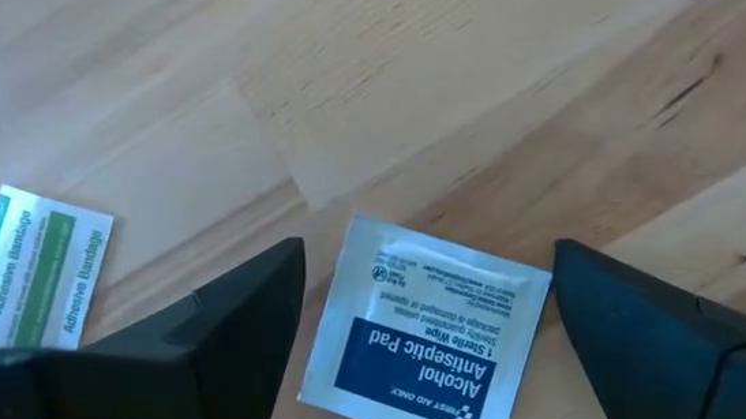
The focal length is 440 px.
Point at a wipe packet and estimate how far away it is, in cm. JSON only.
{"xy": [420, 325], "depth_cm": 9.6}
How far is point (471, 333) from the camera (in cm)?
9.4
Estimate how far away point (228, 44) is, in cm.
10.3
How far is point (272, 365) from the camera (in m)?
0.084
